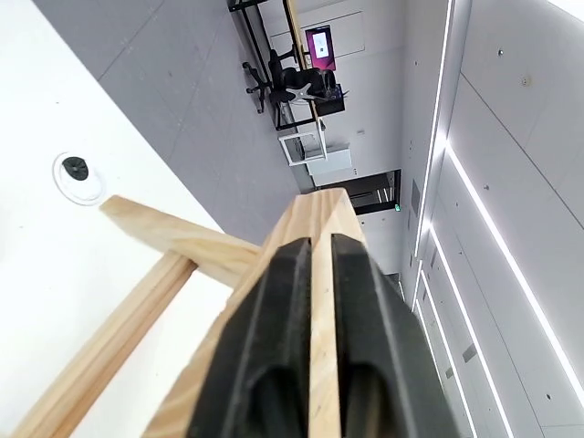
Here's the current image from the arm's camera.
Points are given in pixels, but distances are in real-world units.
- spatial distance pixel <30, 298> to pixel <99, 283>: 7 centimeters
- pixel <23, 356> distance from pixel <204, 245>: 23 centimeters
- pixel <27, 230> depth from viewpoint: 26 centimeters
- pixel <23, 356> camera distance: 23 centimeters
- pixel <49, 153> depth: 29 centimeters
- pixel <65, 334> z distance from camera: 27 centimeters
